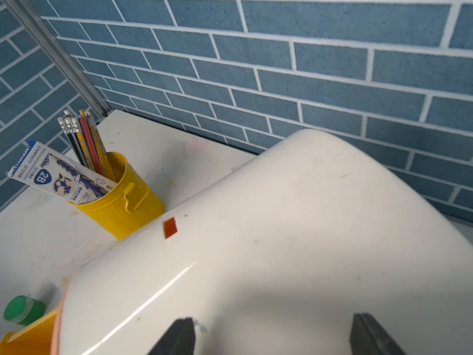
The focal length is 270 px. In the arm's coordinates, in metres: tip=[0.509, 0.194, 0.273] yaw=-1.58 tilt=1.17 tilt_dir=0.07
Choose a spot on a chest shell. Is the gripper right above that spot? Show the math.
Chest shell: pixel (293, 258)
Spot straight below the gripper: (271, 331)
Error right in the picture ≈ 0.010 m
Error up in the picture ≈ 0.026 m
Picture right, in the arm's axes = (cos(yaw), sin(yaw)) = (cos(-1.58), sin(-1.58)) = (-0.009, -1.000)
Picture up, in the arm's axes = (-sin(yaw), cos(yaw)) = (1.000, -0.009)
Move = error right × picture right + error up × picture up = 0.010 × (-0.009, -1.000) + 0.026 × (1.000, -0.009) = (0.026, -0.010) m
Goal = tip + move = (0.509, 0.194) + (0.026, -0.010) = (0.535, 0.184) m
Distance to move = √(0.026² + (-0.010)²) = 0.028 m
Lined up (within 0.02 m)? 0.028 ≥ 0.02, so no
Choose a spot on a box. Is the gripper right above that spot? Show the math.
Box: pixel (59, 175)
Spot straight below the gripper: (271, 331)
Error right in the picture ≈ -0.296 m
Error up in the picture ≈ 0.196 m
Picture right, in the arm's axes = (cos(yaw), sin(yaw)) = (cos(-1.58), sin(-1.58)) = (-0.009, -1.000)
Picture up, in the arm's axes = (-sin(yaw), cos(yaw)) = (1.000, -0.009)
Move = error right × picture right + error up × picture up = -0.296 × (-0.009, -1.000) + 0.196 × (1.000, -0.009) = (0.199, 0.294) m
Goal = tip + move = (0.509, 0.194) + (0.199, 0.294) = (0.708, 0.488) m
Distance to move = √(0.199² + 0.294²) = 0.355 m
Lined up (within 0.02 m)? 0.355 ≥ 0.02, so no
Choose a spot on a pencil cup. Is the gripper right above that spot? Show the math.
Pencil cup: pixel (125, 208)
Spot straight below the gripper: (271, 331)
Error right in the picture ≈ -0.247 m
Error up in the picture ≈ 0.192 m
Picture right, in the arm's axes = (cos(yaw), sin(yaw)) = (cos(-1.58), sin(-1.58)) = (-0.009, -1.000)
Picture up, in the arm's axes = (-sin(yaw), cos(yaw)) = (1.000, -0.009)
Move = error right × picture right + error up × picture up = -0.247 × (-0.009, -1.000) + 0.192 × (1.000, -0.009) = (0.194, 0.245) m
Goal = tip + move = (0.509, 0.194) + (0.194, 0.245) = (0.703, 0.439) m
Distance to move = √(0.194² + 0.245²) = 0.313 m
Lined up (within 0.02 m)? 0.313 ≥ 0.02, so no
